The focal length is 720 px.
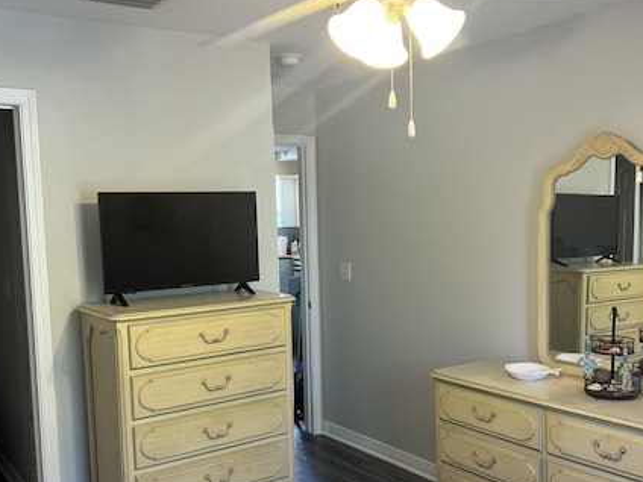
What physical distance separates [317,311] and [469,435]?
1955 millimetres

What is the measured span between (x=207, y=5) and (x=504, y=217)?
170 cm

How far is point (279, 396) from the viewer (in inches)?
125

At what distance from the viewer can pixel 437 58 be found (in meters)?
3.88

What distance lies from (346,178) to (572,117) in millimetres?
1672

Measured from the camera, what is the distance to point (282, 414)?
3.18m

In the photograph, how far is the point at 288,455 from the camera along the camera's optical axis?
3197 millimetres

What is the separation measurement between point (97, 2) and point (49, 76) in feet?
1.37

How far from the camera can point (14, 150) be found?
3.32 m

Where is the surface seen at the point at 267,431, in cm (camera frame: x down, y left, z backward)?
(85, 24, -314)

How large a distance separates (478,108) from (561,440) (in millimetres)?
1740

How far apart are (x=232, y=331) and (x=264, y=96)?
1258mm

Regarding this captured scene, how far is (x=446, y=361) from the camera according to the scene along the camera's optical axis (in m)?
3.89

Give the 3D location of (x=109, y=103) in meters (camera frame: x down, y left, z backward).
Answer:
(-0.60, 0.93, -3.23)

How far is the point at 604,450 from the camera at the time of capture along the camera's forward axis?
253cm

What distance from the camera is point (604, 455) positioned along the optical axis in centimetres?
253

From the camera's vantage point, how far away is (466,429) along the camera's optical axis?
10.1 ft

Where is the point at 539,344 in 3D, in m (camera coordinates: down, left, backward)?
(0.49, -1.02, -3.32)
